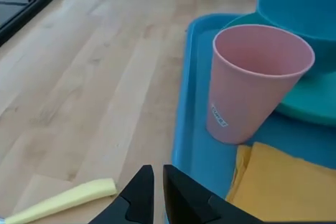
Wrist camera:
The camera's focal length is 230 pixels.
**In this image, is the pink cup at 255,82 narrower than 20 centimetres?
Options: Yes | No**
Yes

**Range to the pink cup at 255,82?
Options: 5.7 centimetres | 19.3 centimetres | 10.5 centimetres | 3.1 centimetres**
19.3 centimetres

